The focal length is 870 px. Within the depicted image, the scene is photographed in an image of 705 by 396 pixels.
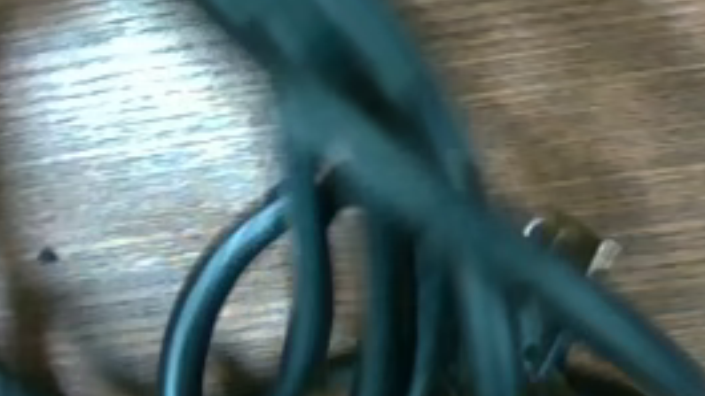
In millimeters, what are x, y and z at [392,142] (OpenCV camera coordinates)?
(6, -8, 126)

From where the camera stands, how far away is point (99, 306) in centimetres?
15.1

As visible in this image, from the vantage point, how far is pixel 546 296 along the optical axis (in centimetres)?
12.1

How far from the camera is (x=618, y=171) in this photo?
125mm

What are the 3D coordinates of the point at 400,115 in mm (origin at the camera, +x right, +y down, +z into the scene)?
(7, -12, 125)

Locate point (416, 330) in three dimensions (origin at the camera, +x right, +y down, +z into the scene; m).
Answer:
(0.010, 0.020, 0.132)

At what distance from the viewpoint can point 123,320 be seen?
15.1cm

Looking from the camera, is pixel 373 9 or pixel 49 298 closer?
pixel 373 9

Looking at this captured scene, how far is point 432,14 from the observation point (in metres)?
0.126

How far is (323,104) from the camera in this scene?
0.128m

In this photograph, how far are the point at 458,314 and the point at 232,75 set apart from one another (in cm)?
5.0

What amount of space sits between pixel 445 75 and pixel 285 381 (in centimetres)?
5.5

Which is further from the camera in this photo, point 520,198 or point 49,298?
point 49,298

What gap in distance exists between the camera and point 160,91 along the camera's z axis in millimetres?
139

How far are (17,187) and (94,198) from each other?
0.013 m

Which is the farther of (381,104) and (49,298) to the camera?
(49,298)

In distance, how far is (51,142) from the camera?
14.6 cm

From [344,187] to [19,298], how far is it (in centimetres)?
6.0

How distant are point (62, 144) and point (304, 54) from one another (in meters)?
0.044

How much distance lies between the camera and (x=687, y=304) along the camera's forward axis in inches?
5.03

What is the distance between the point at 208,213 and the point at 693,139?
7.6 cm
